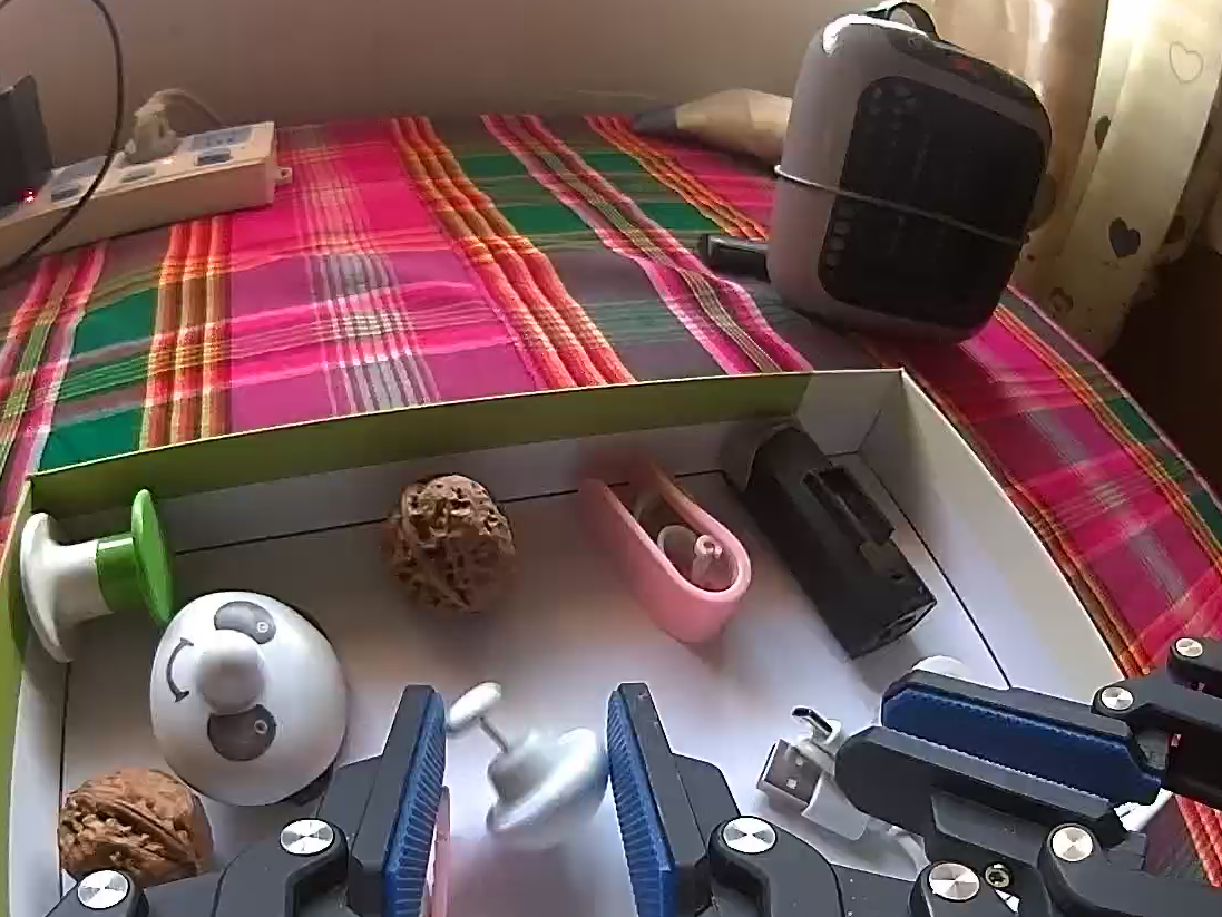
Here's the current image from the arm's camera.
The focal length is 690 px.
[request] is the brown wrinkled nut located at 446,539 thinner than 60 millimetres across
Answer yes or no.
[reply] Yes.
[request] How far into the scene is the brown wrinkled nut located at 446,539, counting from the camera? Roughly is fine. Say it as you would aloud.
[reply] One hundred thirty-seven millimetres.
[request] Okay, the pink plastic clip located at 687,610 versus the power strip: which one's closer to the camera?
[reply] The pink plastic clip.
